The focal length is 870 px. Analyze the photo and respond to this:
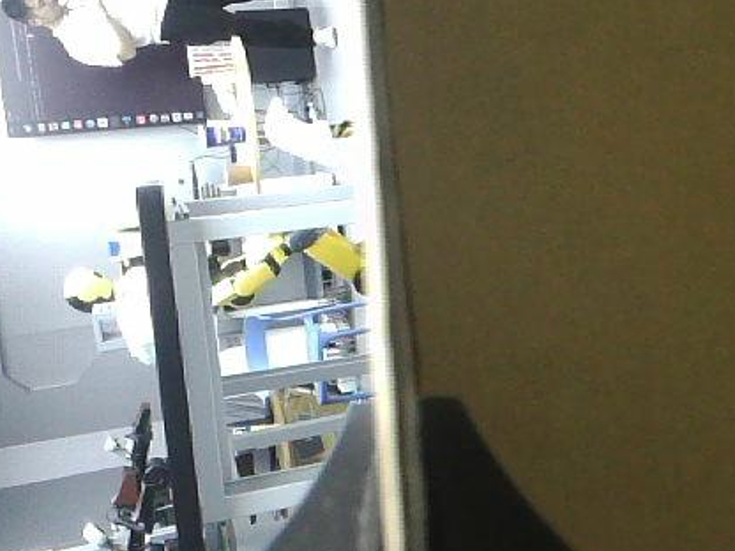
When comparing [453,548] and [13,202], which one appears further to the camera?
[13,202]

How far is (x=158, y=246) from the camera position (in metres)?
1.778

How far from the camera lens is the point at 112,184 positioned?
204.11 inches

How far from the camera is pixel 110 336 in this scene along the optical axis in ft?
8.799

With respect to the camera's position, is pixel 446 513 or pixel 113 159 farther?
pixel 113 159

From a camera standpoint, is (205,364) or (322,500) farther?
(205,364)

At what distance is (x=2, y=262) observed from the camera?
518.6 cm

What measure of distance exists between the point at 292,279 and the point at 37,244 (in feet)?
5.170

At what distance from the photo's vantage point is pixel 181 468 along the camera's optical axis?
6.119 feet

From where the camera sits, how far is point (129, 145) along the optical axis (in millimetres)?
5151

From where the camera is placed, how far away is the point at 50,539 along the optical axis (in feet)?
15.809

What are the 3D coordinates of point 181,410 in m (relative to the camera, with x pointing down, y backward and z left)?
(0.281, -1.857, 0.388)

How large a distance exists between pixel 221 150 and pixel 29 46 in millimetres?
1926

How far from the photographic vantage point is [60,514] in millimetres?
5013

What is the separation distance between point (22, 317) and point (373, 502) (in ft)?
18.281

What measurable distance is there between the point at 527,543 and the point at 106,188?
17.572 feet

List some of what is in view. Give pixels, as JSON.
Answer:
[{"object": "board", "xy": [672, 120]}]

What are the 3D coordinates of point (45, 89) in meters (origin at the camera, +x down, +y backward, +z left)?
(-1.054, -4.972, 1.812)
